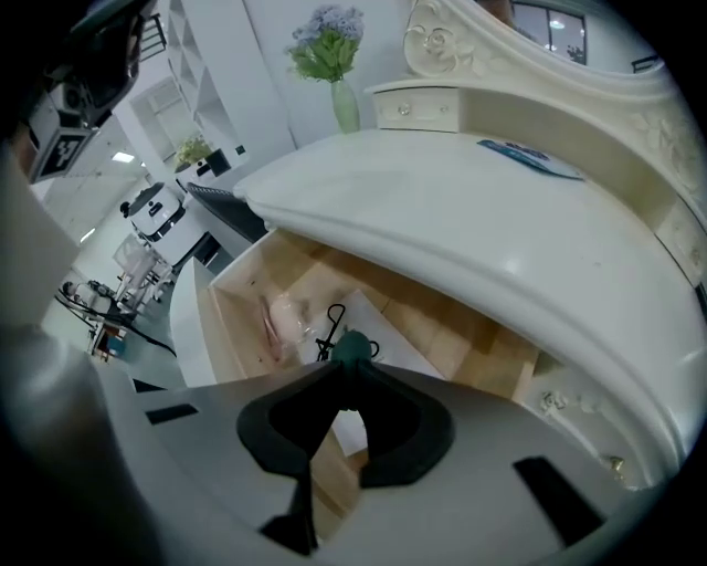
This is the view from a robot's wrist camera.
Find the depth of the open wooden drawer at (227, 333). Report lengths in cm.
13.4
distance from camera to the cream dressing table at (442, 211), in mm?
81
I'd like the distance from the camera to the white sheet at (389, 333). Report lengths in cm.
17.6
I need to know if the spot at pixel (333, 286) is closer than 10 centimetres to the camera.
No
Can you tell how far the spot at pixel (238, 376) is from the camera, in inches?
4.0
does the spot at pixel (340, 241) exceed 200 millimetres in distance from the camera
No
